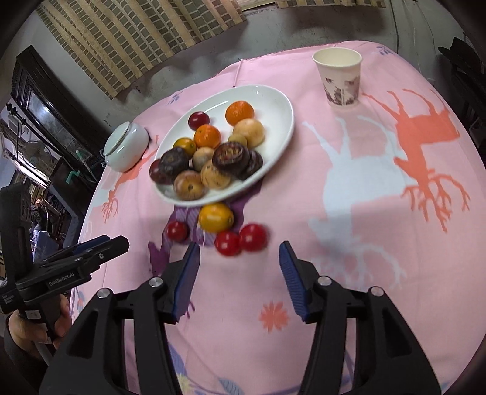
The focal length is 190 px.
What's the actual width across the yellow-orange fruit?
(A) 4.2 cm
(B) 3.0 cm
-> A
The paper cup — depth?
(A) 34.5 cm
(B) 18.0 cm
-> B
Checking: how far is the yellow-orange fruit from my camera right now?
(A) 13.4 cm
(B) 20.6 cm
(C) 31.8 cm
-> B
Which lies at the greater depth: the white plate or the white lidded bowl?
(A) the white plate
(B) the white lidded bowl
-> B
